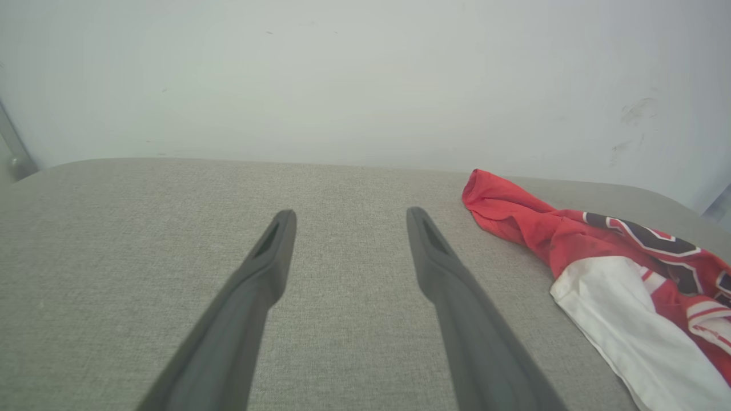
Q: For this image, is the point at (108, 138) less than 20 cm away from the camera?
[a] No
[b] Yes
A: a
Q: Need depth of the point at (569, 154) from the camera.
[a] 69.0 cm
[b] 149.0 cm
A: a
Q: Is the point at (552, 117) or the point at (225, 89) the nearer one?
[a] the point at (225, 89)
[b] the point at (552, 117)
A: a
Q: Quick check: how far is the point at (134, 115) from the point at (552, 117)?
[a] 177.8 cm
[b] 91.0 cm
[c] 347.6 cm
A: b
